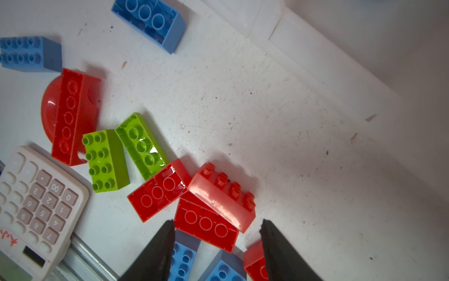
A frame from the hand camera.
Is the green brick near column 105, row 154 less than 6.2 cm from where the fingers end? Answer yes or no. No.
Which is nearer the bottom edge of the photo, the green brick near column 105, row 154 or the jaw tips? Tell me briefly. The jaw tips are nearer the bottom of the photo than the green brick near column 105, row 154.
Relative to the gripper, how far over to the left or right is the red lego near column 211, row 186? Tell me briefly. 0.3 cm to the left to line up with the red lego near column 211, row 186.
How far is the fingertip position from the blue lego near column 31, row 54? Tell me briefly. That's about 25.9 cm.
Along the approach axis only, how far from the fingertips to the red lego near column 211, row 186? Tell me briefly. It's 4.6 cm.
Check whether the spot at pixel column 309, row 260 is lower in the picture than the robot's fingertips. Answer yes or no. Yes.
